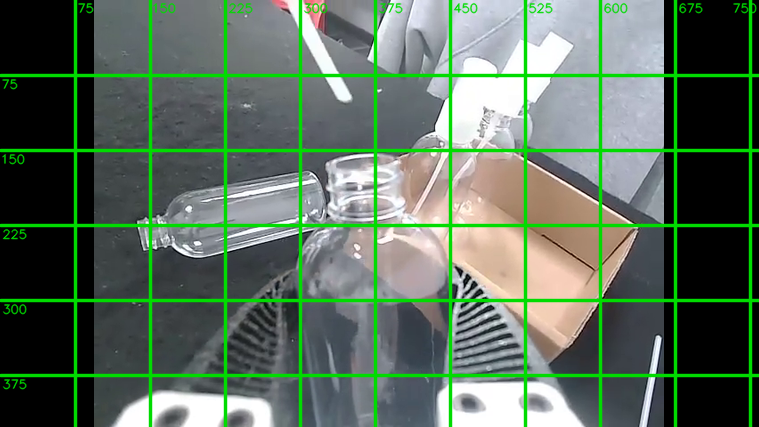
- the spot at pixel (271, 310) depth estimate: 10.7 cm
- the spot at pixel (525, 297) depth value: 27.7 cm
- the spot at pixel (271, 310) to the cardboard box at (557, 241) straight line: 27.5 cm
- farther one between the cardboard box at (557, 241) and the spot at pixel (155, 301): the cardboard box at (557, 241)
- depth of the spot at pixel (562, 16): 56.1 cm
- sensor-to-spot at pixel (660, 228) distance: 36.4 cm
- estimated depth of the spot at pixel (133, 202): 27.6 cm
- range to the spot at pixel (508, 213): 34.1 cm
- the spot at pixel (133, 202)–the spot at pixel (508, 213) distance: 28.4 cm
